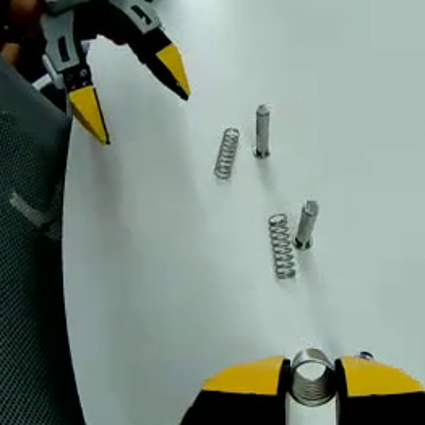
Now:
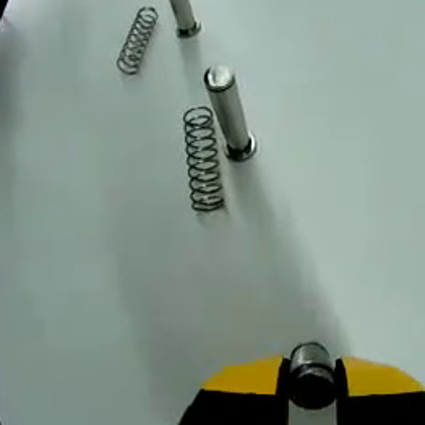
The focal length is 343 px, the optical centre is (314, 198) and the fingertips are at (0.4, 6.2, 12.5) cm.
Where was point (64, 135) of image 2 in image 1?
[169, 214]
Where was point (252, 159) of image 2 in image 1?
[310, 249]
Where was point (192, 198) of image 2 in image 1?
[275, 271]
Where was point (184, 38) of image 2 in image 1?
[259, 158]
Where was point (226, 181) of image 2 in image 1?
[296, 262]
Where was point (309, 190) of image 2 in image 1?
[344, 271]
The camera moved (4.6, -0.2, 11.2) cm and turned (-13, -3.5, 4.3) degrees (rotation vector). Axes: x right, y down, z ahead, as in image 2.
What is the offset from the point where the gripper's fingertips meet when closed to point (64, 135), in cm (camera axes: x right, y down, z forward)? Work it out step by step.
Match in image 1: (169, 214)
Lens distortion: too large to triangulate
Depth by eye ≈ 16.8 cm
Right of the camera ≈ -15.4 cm
Down from the camera ≈ -3.9 cm
Offset = (right, down, depth) − fingertips = (-15.4, -3.9, 16.8) − (0.4, 6.2, 12.5) = (-15.8, -10.1, 4.3) cm
If I closed now, would that point be between the fingertips? no
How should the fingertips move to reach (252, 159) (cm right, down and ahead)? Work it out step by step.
Match in image 1: (310, 249)
Lens distortion: small
With the camera's turn undone = (310, 249) rotated by (13, 3.5, -4.3) degrees = (332, 170)
Disparity in x = 332 − 252 = 80 px
Pixels from centre = 332 − 314 = 18 px
Depth = (focal length × move right − pixels from centre × move ahead) / disparity = (343 × 4.6 − 18 × 11.2) / 80 = (1577.8 − 201.6) / 80 = 1376.2 / 80 = 17.2 cm
Right of the camera = (x − centre x) × depth / focal length = (252 − 314) × 17.2 / 343 = -3.1 cm
Down from the camera = (y − centre y) × depth / focal length = (159 − 198) × 17.2 / 343 = -2.0 cm
Offset = (right, down, depth) − fingertips = (-3.1, -2.0, 17.2) − (0.4, 6.2, 12.5) = (-3.5, -8.2, 4.7) cm
If I closed now, would that point be between the fingertips? no
